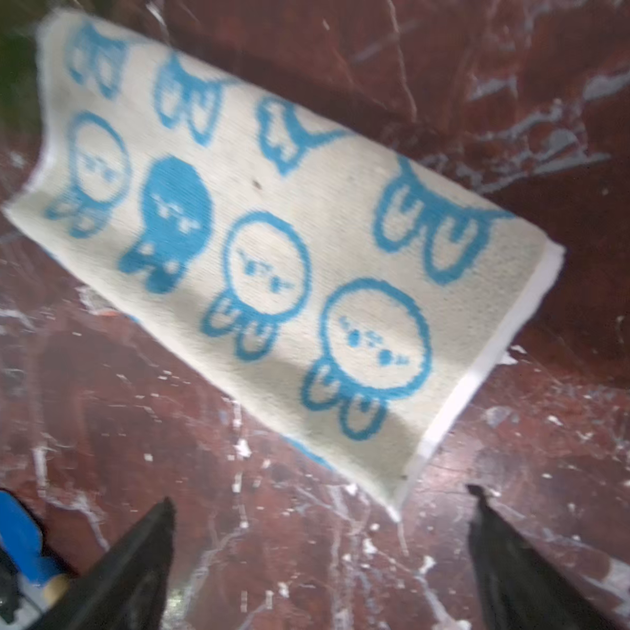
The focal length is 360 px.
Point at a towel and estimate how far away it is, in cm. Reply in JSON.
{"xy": [345, 287], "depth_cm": 14.5}
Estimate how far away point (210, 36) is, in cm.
17.3
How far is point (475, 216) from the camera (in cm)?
11.5
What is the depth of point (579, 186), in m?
0.121
